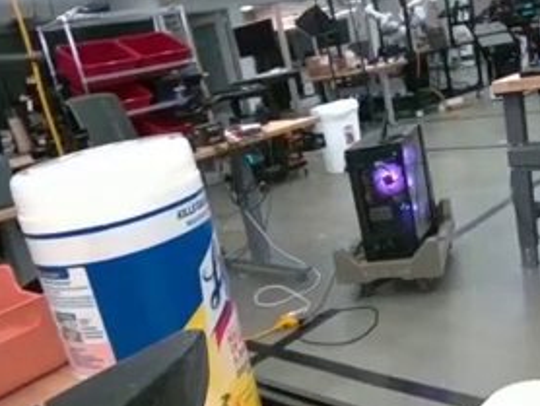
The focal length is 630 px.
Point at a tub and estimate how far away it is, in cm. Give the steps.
Location: (133, 309)
Endpoints: (65, 347), (229, 292)
Size in the image = sqrt((229 - 65)**2 + (347 - 292)**2) = 173 px
True size ~ 9.5 cm
Depth = focal length * true size / size in the image = 630 * 9.5 / 173 = 34.6 cm
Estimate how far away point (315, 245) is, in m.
3.375
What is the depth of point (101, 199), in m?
0.315
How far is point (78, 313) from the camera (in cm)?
33.2
